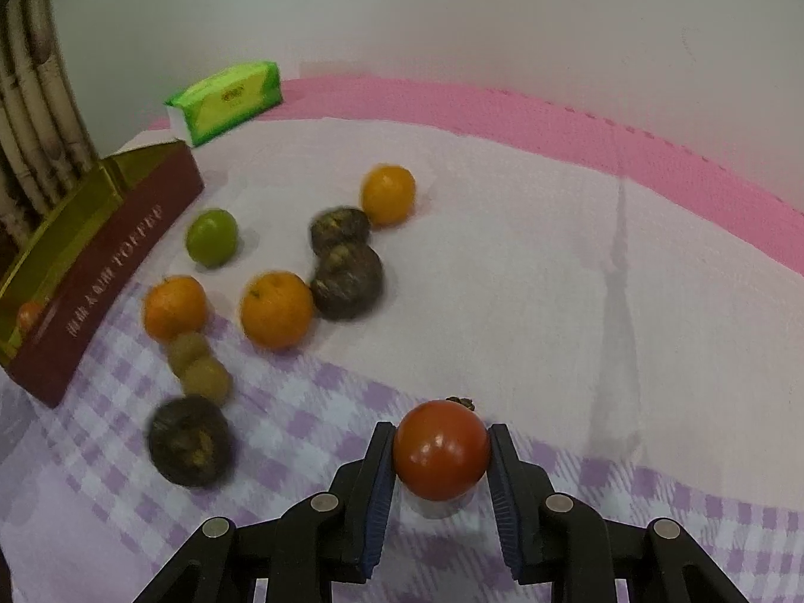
Which side of the red tomato at (441, 450) needs a block so the green fruit at (211, 237) can't slide sideways into it, left or right, from the camera's view?
(a) right (b) left
-> b
Along the image's horizontal, which way should someone push the green fruit at (211, 237) to move it toward the red tomato at (441, 450), right or left?
(a) left (b) right
-> b
